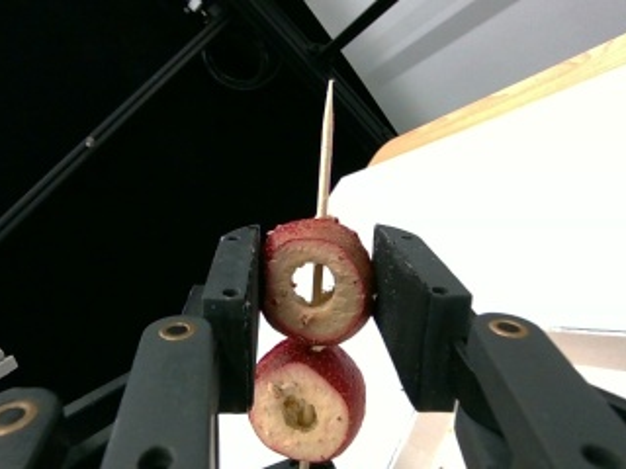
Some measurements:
Question: How far does the camera sit from the small cored fruit near (317, 241) in centimetres? Leave out the unit.
Answer: 9.5

Question: Looking at the picture, what's the actual width of the small cored fruit near (317, 241) in centimetres? Leave out the unit.
Answer: 2.4

